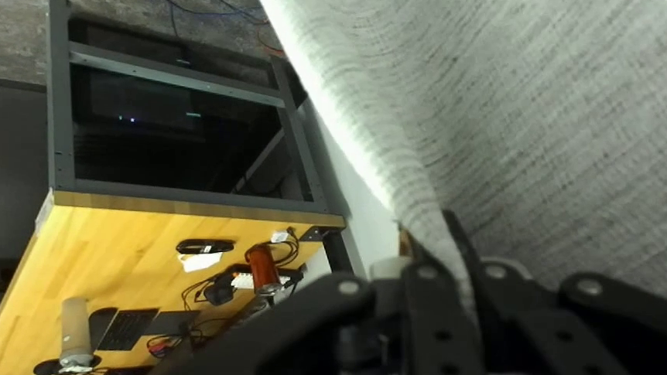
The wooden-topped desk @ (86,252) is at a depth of 166 cm.
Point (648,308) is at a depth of 11 cm.
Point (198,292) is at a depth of 213 cm.
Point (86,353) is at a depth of 180 cm.
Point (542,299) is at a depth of 12 cm.
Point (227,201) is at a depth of 176 cm.
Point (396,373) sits 12 cm from the camera.
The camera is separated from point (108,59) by 186 cm.
